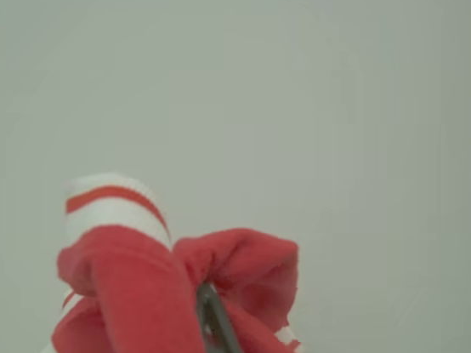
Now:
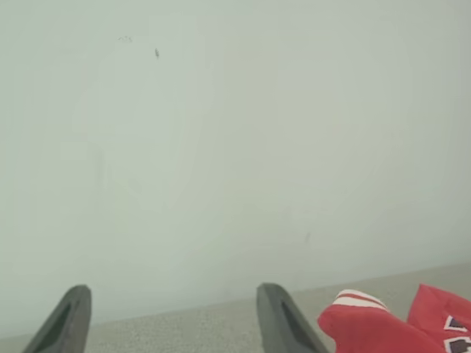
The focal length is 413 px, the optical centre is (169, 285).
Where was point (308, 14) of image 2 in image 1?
[335, 307]
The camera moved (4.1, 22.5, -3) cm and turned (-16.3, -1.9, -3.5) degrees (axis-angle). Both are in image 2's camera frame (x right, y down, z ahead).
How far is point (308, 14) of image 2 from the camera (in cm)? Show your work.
In image 1: (335, 307)
Lens distortion: too large to triangulate
Estimated depth ≈ 47.2 cm
